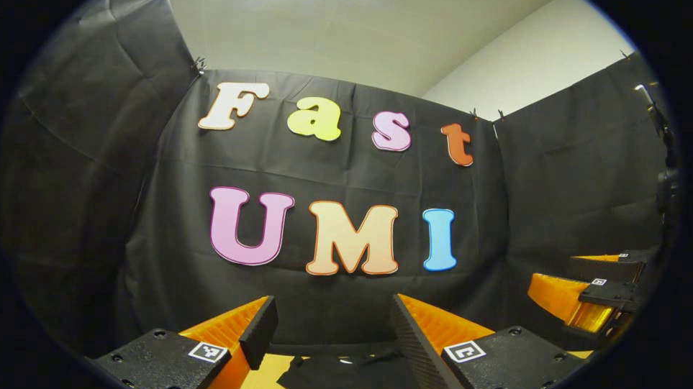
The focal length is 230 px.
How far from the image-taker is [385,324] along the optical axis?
75.4cm

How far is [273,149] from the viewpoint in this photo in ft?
2.572

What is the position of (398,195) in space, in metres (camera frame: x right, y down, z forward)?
(0.205, 0.004, 0.881)

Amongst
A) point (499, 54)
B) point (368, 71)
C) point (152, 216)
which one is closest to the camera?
point (152, 216)

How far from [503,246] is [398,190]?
0.686 metres

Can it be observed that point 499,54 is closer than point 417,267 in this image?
No

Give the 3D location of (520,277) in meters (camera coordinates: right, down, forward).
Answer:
(0.791, 0.430, 0.741)

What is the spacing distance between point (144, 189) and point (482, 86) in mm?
2857

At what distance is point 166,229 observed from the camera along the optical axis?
60.8cm

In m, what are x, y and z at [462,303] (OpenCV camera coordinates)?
(0.533, 0.569, 0.833)

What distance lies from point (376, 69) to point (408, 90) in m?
0.626

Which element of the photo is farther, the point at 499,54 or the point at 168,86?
the point at 499,54

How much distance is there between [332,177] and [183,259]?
64.1 cm

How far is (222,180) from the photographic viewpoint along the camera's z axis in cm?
70.3

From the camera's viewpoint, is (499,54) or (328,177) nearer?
(328,177)

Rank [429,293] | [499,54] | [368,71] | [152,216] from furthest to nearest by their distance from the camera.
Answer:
[368,71]
[499,54]
[429,293]
[152,216]

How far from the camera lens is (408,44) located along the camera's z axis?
188.1 cm

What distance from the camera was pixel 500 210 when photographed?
977 millimetres

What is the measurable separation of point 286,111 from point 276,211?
18.51 inches

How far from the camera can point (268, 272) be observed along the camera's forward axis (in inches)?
27.08

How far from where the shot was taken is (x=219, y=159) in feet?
2.351

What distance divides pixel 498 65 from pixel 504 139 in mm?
1480

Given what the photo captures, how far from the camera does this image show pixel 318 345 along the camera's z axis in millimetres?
680
